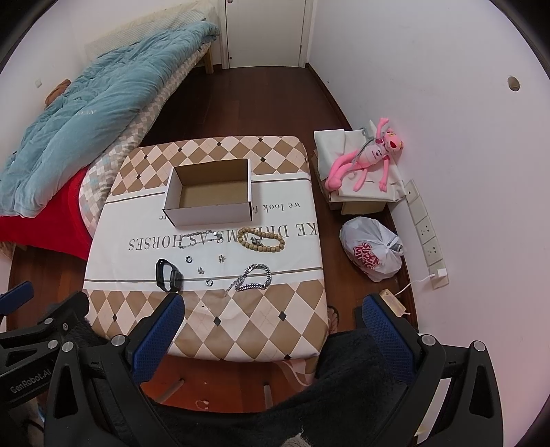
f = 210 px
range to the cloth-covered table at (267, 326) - 14.2 inches
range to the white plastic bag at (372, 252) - 27.9 inches
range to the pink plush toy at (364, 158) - 33.2 inches
